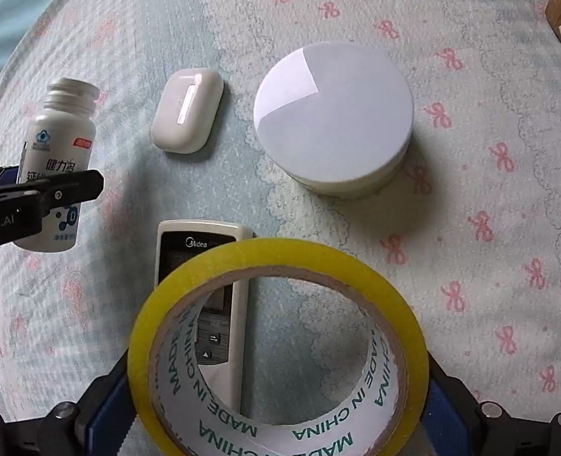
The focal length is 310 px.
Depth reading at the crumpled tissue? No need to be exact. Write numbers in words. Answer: can't see any crumpled tissue
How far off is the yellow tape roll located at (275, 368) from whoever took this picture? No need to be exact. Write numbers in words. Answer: sixteen centimetres
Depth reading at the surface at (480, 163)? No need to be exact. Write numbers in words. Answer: thirteen centimetres
